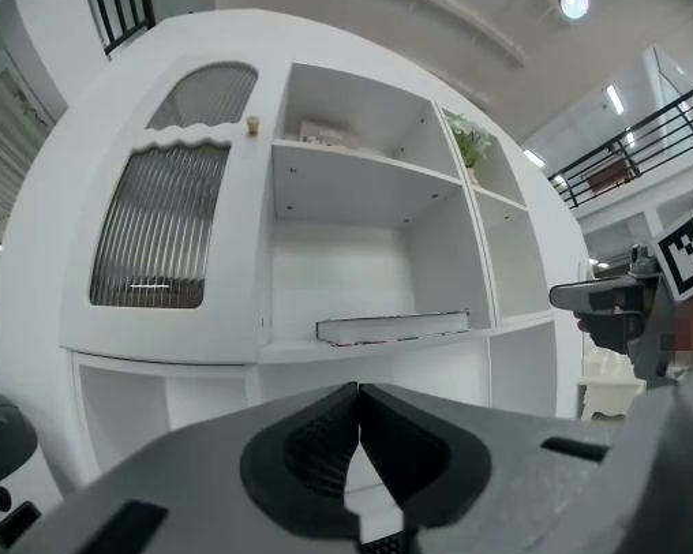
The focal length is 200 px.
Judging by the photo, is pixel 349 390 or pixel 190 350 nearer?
pixel 349 390

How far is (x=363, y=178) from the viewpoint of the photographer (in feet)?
1.248

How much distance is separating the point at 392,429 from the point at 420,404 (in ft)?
0.056

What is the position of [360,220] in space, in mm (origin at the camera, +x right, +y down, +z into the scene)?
(38, -153, 542)

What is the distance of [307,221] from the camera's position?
0.530 meters

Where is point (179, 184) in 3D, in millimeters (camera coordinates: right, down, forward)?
(-230, -128, 228)

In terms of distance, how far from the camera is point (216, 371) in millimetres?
199

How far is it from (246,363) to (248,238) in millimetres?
146

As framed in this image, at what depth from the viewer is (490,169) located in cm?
57.4

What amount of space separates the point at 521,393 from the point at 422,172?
2.269ft

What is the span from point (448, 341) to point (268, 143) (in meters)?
0.410

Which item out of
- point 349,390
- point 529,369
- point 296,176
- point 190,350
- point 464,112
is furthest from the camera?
point 464,112

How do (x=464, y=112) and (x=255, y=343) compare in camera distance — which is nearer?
(x=255, y=343)

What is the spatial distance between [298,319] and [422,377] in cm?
37.7

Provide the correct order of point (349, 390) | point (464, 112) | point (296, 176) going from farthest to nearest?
1. point (464, 112)
2. point (296, 176)
3. point (349, 390)

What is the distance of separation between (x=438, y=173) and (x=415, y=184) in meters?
0.053

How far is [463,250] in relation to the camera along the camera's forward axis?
398mm

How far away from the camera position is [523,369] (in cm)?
47.1

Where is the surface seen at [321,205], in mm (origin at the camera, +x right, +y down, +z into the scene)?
(-59, -168, 467)

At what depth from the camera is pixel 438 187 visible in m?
0.405

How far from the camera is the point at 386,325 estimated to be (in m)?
0.282

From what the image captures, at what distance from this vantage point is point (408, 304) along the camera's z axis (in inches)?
21.80
